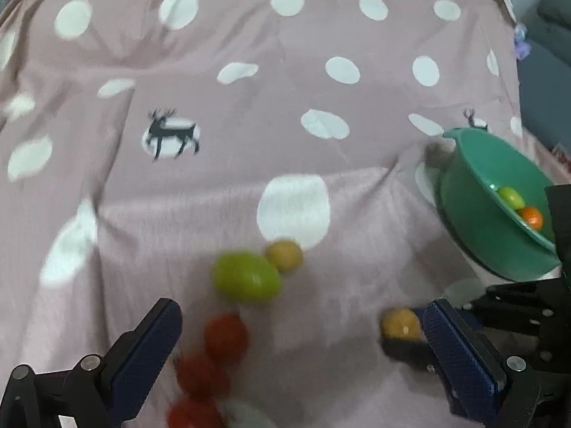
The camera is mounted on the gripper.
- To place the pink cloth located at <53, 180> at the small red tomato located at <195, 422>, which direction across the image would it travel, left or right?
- right
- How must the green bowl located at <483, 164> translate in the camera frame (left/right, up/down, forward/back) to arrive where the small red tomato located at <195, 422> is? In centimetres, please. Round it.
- left: 31 cm, down: 18 cm, back: 23 cm
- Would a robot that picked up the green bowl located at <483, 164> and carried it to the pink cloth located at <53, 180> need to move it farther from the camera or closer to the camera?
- closer
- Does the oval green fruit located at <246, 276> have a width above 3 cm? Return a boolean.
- true
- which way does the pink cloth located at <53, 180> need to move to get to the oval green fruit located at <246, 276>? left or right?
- right
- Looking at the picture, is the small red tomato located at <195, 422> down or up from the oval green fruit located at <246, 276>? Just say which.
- down
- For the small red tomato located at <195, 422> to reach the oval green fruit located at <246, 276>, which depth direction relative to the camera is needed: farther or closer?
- farther
